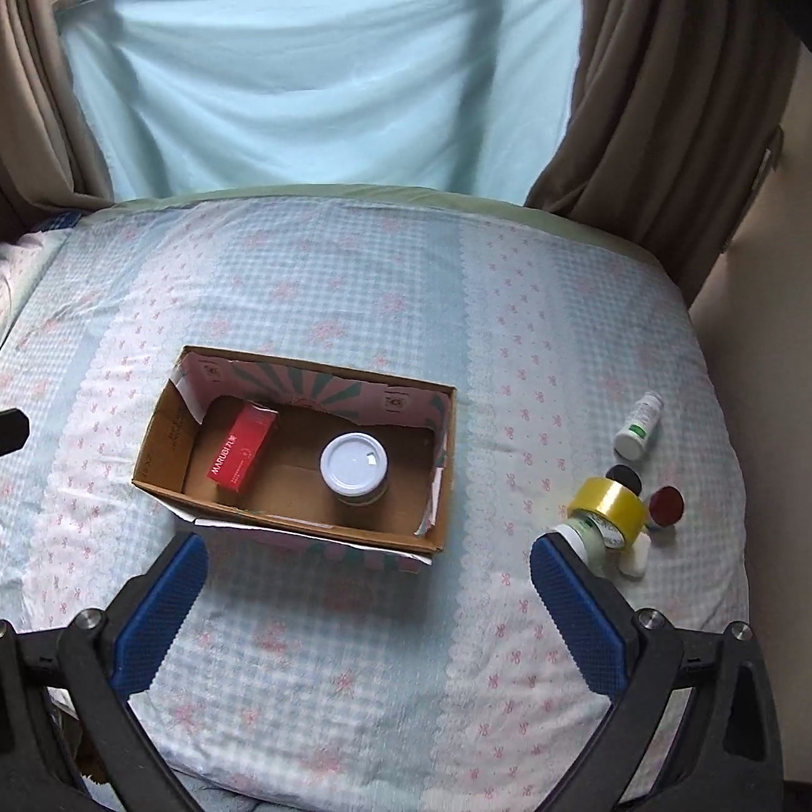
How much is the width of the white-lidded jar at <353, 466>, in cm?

7.0 centimeters

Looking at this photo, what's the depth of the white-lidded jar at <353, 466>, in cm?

40.0 centimeters

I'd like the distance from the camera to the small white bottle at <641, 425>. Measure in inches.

16.5 inches

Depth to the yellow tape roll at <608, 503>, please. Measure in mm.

345 millimeters

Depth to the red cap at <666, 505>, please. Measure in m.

0.381 meters

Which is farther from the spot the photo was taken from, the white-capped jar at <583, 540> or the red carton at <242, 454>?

the red carton

